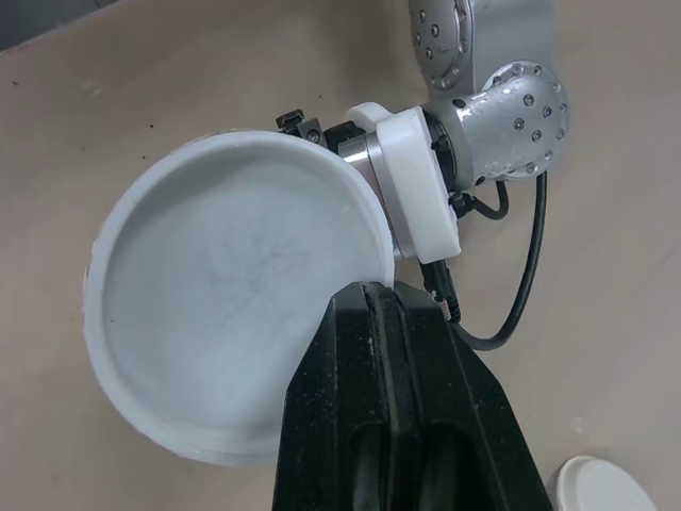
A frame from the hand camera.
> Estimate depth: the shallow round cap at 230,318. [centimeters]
10.3 cm
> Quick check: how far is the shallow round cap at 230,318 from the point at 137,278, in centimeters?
2.4 cm
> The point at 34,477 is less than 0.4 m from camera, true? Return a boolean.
true
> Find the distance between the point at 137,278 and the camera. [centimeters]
9.0 cm
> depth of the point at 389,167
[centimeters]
15.4 cm
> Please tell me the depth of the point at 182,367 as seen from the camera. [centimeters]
9.5 cm
